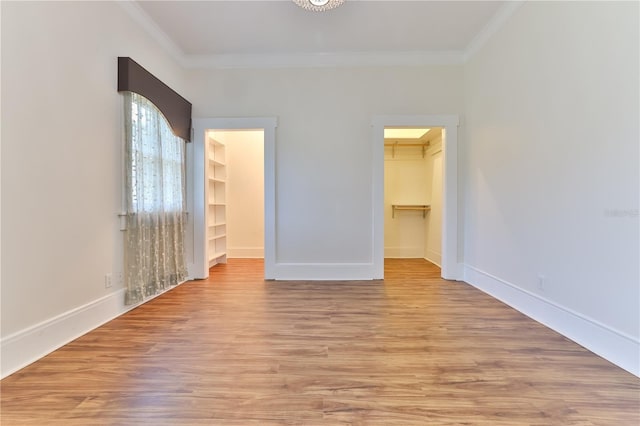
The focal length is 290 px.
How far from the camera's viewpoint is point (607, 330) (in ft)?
6.16

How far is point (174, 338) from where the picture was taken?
2148mm

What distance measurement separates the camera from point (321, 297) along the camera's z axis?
10.4ft

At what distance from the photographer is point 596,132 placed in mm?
1954

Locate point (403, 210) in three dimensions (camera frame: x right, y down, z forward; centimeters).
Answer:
(162, -5, 570)

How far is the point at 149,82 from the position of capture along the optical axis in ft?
9.87

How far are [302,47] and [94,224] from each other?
3.01m

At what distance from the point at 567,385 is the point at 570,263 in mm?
975

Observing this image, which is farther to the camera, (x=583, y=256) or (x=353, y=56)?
(x=353, y=56)

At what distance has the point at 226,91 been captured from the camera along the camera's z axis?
3951 mm

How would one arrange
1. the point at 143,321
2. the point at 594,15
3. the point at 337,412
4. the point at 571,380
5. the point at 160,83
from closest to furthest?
the point at 337,412, the point at 571,380, the point at 594,15, the point at 143,321, the point at 160,83

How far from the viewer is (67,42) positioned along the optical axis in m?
2.13

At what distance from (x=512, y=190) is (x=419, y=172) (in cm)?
287

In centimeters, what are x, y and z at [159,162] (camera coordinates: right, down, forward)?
(-172, -54, 315)

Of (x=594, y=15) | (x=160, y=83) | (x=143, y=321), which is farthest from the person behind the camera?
(x=160, y=83)

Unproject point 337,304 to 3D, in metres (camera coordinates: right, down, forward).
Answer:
(0.17, 0.91, 2.93)

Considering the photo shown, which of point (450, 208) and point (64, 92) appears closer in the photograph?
point (64, 92)

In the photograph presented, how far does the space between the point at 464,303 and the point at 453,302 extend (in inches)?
4.0

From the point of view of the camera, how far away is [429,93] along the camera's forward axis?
154 inches

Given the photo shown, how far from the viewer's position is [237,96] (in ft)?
13.0

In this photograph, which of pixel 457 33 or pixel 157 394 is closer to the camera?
pixel 157 394

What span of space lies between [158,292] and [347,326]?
2109 mm

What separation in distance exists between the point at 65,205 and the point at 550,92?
3805 mm
